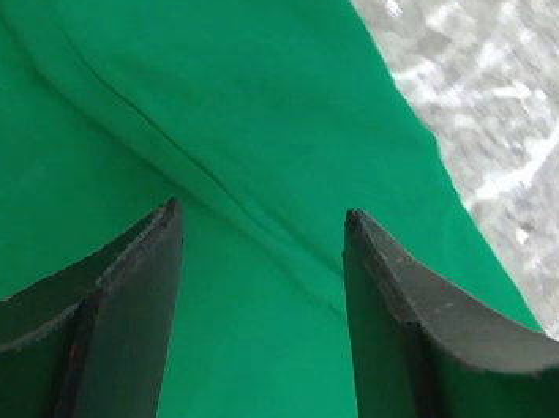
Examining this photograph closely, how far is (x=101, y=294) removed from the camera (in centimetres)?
9.1

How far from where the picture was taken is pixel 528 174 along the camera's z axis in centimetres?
35.1

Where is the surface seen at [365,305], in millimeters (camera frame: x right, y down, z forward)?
(15, 17, 113)

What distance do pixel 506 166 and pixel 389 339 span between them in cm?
27.6

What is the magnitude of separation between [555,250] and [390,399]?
1.137 ft

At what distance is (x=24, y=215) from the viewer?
0.212 m

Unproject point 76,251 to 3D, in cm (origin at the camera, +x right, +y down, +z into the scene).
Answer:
(-7.3, 1.5, 22.7)

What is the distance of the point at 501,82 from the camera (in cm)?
31.2

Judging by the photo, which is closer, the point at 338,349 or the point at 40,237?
the point at 40,237

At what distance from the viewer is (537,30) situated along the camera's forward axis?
0.311m

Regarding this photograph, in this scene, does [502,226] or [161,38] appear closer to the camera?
[161,38]

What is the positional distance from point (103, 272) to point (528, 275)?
1.122ft

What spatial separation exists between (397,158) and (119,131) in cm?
13.1

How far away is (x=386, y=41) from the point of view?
0.265 m

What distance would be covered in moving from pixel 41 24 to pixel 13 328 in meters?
0.137

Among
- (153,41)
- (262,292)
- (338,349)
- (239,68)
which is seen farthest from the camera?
(338,349)

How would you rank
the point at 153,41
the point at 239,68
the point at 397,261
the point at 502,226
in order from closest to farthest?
the point at 397,261, the point at 153,41, the point at 239,68, the point at 502,226

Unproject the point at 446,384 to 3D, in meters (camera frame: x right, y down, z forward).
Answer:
(0.015, 0.016, 0.057)

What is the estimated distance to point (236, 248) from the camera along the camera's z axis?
262 millimetres

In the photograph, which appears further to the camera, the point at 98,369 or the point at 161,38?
the point at 161,38

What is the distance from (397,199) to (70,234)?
0.496 feet

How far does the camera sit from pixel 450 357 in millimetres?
65

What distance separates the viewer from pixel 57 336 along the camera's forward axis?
7.5cm
